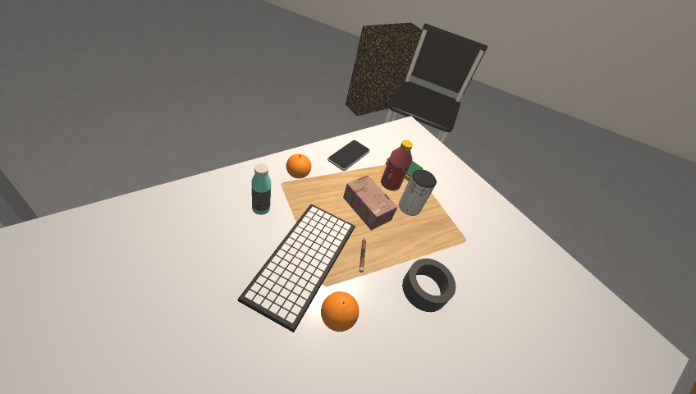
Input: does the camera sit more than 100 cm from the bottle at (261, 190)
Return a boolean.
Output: False
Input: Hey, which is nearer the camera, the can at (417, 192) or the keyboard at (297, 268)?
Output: The keyboard is nearer.
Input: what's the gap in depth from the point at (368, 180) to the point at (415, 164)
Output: Roughly 14 cm.
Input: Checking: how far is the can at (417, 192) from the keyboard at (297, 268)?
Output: Around 36 cm.
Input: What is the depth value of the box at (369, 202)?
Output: Somewhere near 85 cm.
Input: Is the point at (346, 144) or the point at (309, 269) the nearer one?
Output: The point at (309, 269), by the look of it.
